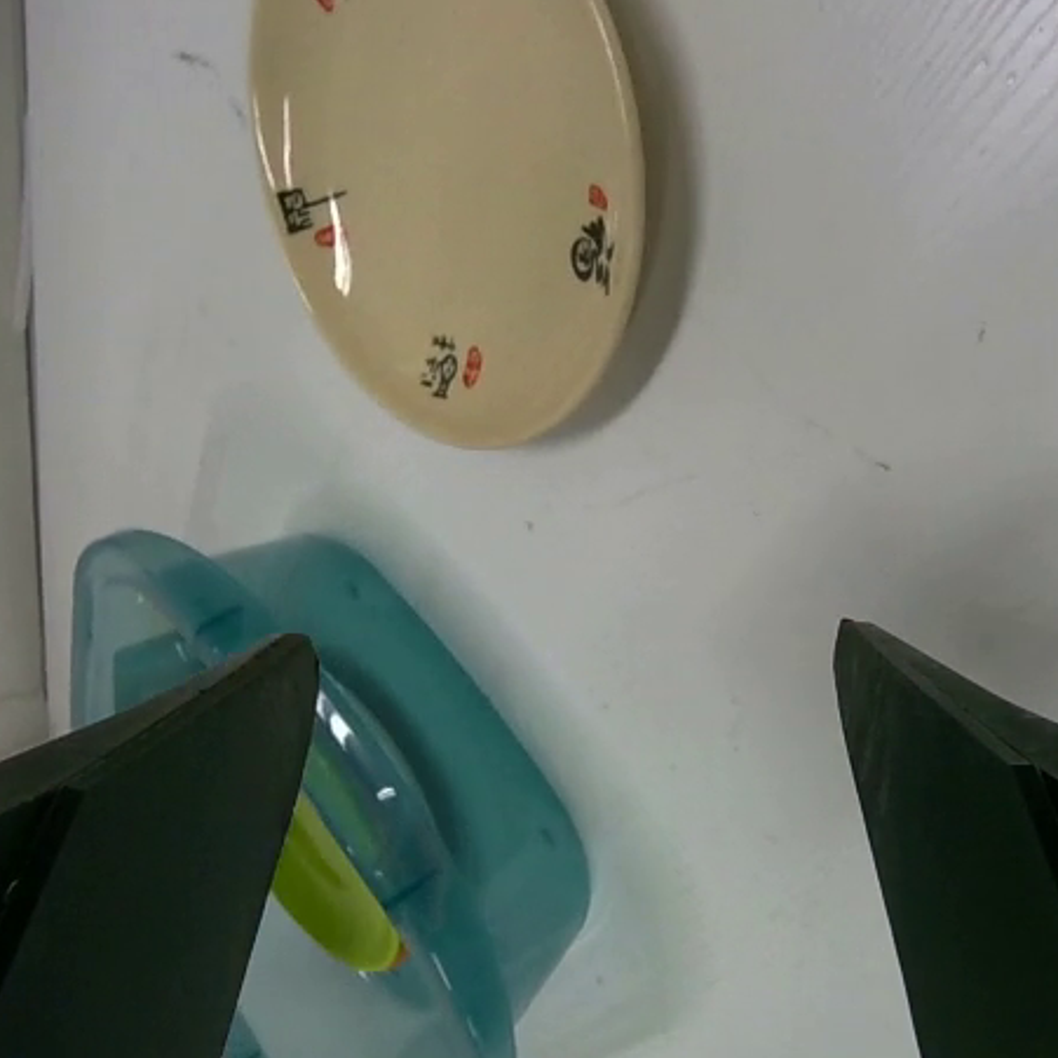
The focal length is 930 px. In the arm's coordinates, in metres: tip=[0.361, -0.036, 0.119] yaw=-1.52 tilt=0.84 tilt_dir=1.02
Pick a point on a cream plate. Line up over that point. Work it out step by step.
Cream plate: pixel (444, 99)
Spot straight below the gripper: (859, 481)
Offset right in the image ≈ -0.122 m
Offset up in the image ≈ 0.080 m
Image right, in the arm's axes = (cos(yaw), sin(yaw)) = (cos(-1.52), sin(-1.52)) = (0.051, -0.999)
Image up, in the arm's axes = (-sin(yaw), cos(yaw)) = (0.999, 0.051)
Move = offset right · image right + offset up · image up = -0.122 · (0.051, -0.999) + 0.080 · (0.999, 0.051) = (0.074, 0.126) m
Goal = tip + move = (0.361, -0.036) + (0.074, 0.126) = (0.435, 0.090) m
Length of the move = √(0.074² + 0.126²) = 0.146 m
Lined up to begin with (within 0.02 m)? 0.146 ≥ 0.02, so no
